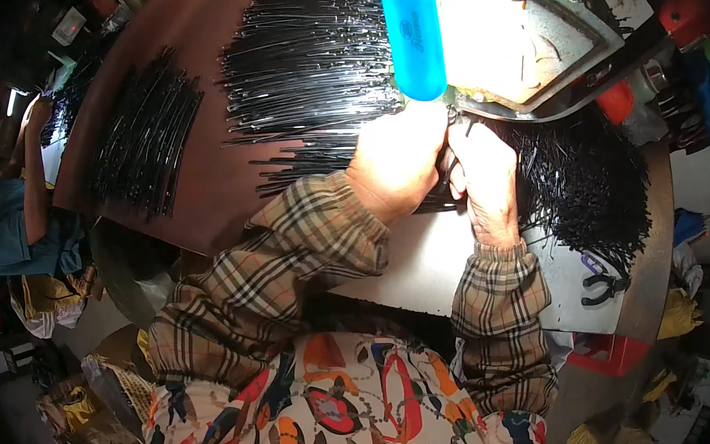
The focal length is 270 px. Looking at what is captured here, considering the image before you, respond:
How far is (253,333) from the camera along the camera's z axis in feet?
0.713

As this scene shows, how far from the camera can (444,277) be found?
310 millimetres

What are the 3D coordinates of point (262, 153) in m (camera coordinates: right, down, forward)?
(-0.117, -0.087, 0.318)

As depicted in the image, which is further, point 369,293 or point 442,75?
point 369,293

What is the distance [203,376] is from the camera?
0.162 meters

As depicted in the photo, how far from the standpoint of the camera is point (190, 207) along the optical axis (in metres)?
0.309

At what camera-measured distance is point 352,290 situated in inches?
11.99

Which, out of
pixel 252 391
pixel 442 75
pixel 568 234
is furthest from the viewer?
pixel 568 234

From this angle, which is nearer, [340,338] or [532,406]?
[532,406]

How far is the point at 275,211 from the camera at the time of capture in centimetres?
20.8

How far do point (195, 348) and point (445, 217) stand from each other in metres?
0.299

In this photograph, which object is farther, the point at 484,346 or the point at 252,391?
the point at 484,346

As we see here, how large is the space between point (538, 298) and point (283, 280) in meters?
0.255

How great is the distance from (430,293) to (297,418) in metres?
0.209

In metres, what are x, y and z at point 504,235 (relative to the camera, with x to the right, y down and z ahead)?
(0.146, 0.013, 0.233)

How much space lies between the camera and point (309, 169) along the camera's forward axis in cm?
31.1

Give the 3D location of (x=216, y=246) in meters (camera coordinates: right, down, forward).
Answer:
(-0.175, 0.030, 0.307)

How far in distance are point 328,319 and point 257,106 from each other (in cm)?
31.7

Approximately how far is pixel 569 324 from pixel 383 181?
0.397m

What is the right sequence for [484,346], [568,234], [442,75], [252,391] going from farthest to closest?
[568,234], [484,346], [252,391], [442,75]

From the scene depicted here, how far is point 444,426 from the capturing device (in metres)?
0.181

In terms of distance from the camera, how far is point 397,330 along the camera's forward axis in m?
0.400

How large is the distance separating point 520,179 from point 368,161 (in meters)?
0.238
